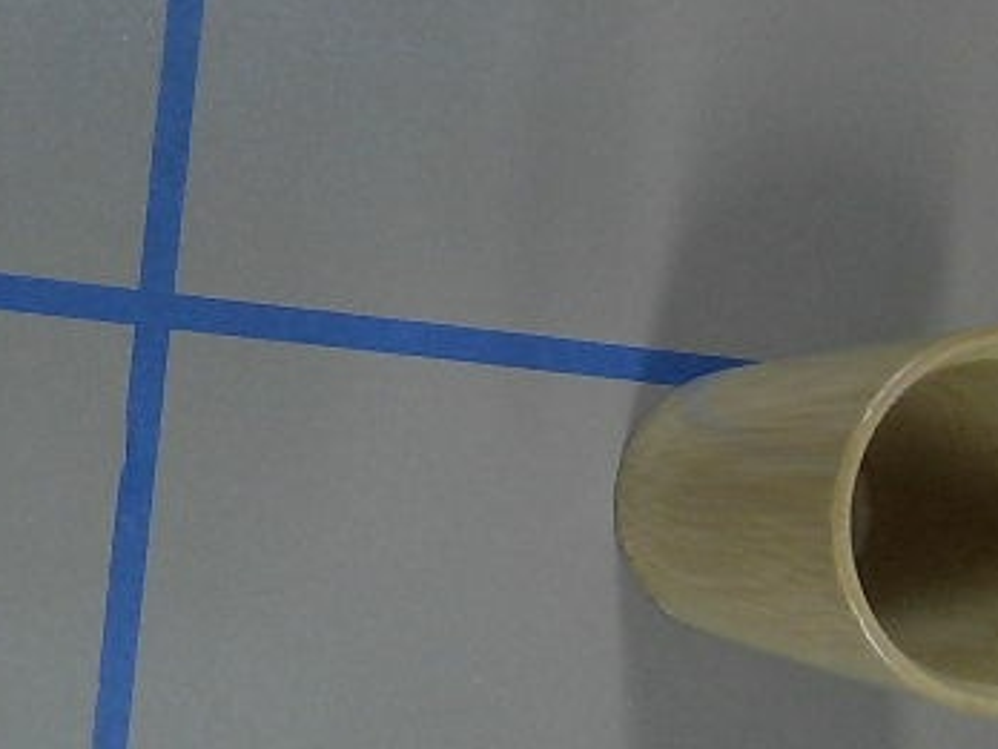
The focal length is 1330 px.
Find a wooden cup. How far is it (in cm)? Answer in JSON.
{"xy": [956, 520], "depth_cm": 36.0}
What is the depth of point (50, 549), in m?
0.376
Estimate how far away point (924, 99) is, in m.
0.402
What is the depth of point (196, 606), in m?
0.381
